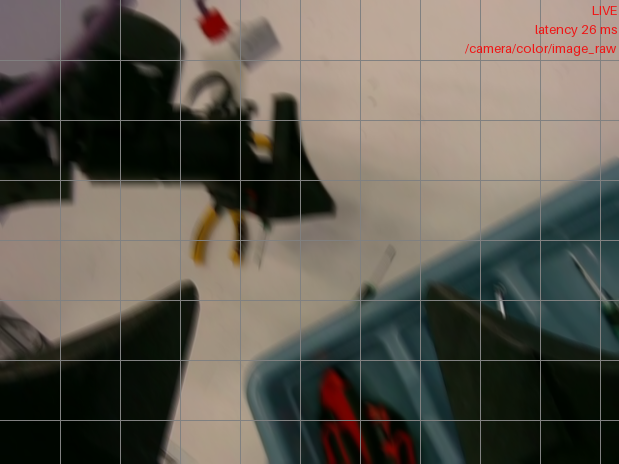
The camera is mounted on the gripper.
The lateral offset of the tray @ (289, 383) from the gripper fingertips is 2 cm to the left.
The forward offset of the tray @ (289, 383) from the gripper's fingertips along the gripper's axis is 5 cm.
